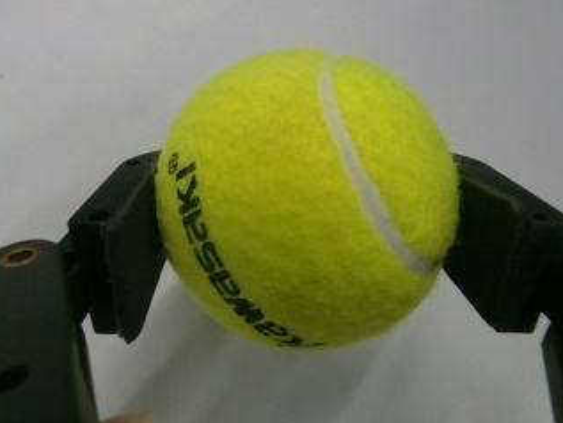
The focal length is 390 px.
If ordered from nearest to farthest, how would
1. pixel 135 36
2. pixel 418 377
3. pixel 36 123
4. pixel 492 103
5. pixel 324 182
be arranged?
pixel 324 182 < pixel 418 377 < pixel 36 123 < pixel 135 36 < pixel 492 103

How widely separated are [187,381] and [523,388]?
11.8 cm

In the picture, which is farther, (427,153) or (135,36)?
(135,36)

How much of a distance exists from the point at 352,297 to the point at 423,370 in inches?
3.67

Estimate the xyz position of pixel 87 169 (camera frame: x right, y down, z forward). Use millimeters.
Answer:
(-76, -16, 149)

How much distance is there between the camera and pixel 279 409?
0.396 ft

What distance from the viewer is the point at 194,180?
61 millimetres

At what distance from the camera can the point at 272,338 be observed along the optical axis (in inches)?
2.68

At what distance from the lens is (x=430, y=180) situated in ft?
0.211

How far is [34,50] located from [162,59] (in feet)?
0.188

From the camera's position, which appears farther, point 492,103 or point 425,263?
point 492,103

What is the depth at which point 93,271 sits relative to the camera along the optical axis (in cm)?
7.3

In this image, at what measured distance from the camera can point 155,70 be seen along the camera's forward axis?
17.8cm

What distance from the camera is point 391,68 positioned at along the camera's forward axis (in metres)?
0.204

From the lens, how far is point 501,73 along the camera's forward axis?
0.721 feet

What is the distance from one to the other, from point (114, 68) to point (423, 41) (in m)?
0.167

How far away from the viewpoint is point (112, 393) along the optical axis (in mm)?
114

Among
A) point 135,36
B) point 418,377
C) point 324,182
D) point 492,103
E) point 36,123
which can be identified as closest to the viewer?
point 324,182

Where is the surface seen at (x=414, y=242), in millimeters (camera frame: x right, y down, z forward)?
(21, 5, 63)

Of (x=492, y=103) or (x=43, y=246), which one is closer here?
(x=43, y=246)

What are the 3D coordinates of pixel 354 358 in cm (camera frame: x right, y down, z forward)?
(2.5, 5.0, 13.2)

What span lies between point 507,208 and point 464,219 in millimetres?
12

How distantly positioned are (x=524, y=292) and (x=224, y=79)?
7.3 centimetres
